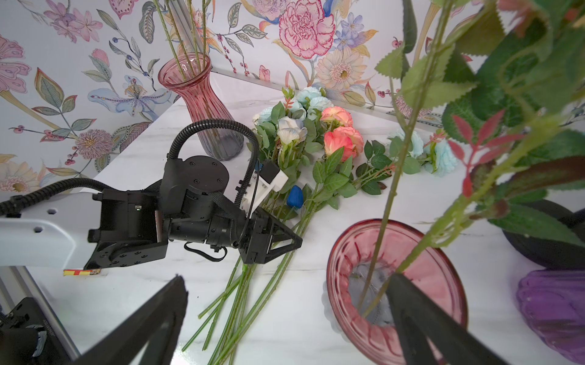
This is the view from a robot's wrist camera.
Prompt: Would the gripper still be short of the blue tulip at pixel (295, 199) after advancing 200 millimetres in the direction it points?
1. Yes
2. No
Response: 1

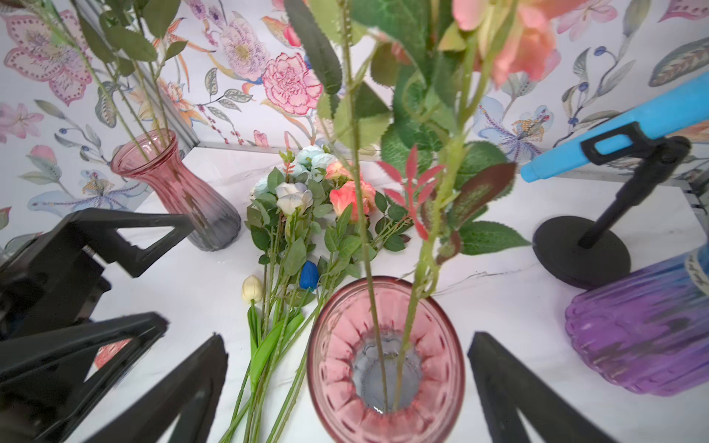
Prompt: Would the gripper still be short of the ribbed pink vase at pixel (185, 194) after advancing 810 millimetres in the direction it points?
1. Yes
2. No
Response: 2

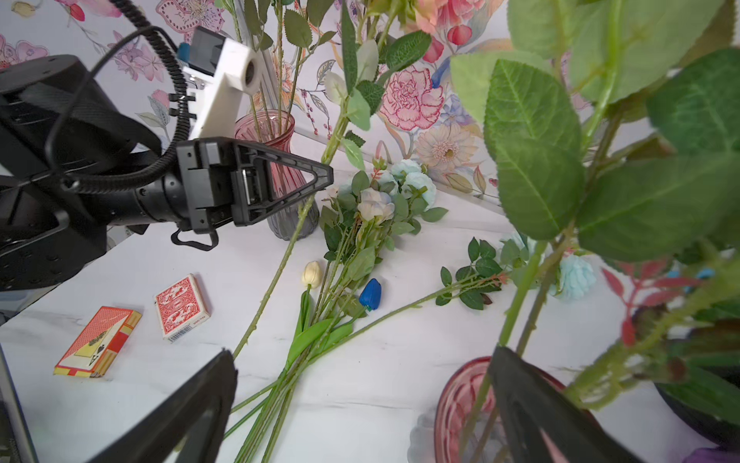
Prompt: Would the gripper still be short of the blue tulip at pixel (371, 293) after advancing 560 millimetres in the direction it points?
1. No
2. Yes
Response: 1

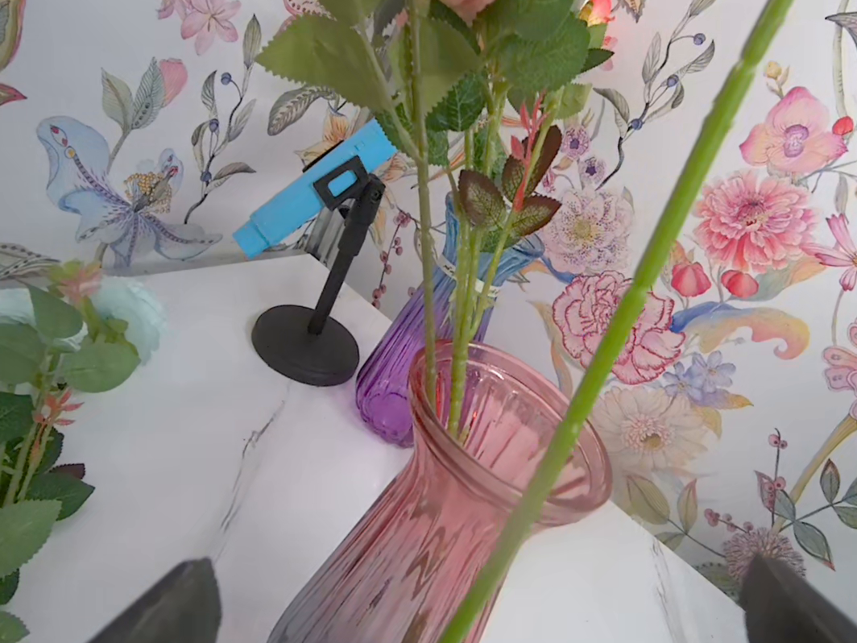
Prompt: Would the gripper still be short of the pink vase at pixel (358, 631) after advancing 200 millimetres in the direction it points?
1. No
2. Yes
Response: 1

